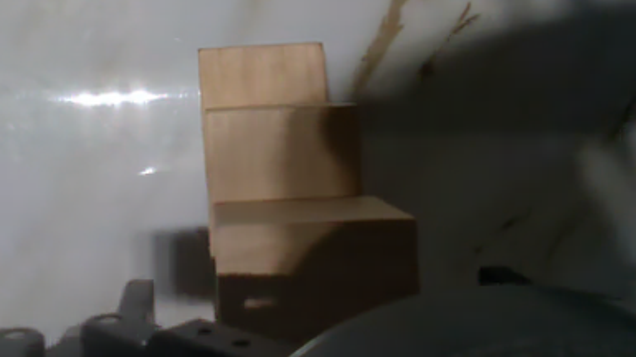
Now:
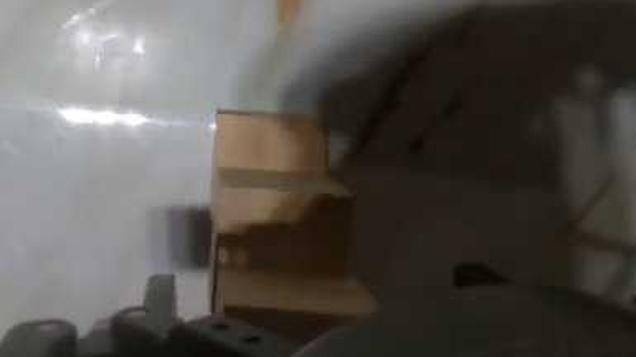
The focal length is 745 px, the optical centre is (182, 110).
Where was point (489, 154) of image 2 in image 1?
[511, 73]
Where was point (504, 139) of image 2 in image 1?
[526, 54]
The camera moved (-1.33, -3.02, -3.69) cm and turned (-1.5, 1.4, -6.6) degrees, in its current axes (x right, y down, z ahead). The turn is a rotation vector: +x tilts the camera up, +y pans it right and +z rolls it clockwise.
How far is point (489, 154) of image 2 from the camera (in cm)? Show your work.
In image 1: (511, 73)
Lens distortion: small
Without the rotation = (511, 73) rotated by (1.5, -1.4, 6.6) degrees = (493, 91)
Parallax in y = 91 − 154 = -63 px
Pixels from centre = 91 − 110 = -19 px
Depth = (focal length × move down − pixels from centre × move ahead) / parallax = (745 × (-3.02) − (-19) × (-3.69)) / (-63) = (-2249.9 − 70.11) / (-63) = -2320.01 / (-63) = 36.8 cm
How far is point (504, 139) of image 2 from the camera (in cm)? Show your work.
In image 1: (526, 54)
Lens distortion: small
Without the rotation = (526, 54) rotated by (1.5, -1.4, 6.6) degrees = (510, 74)
Parallax in y = 74 − 139 = -65 px
Pixels from centre = 74 − 110 = -36 px
Depth = (focal length × move down − pixels from centre × move ahead) / parallax = (745 × (-3.02) − (-36) × (-3.69)) / (-65) = (-2249.9 − 132.84) / (-65) = -2382.74 / (-65) = 36.7 cm
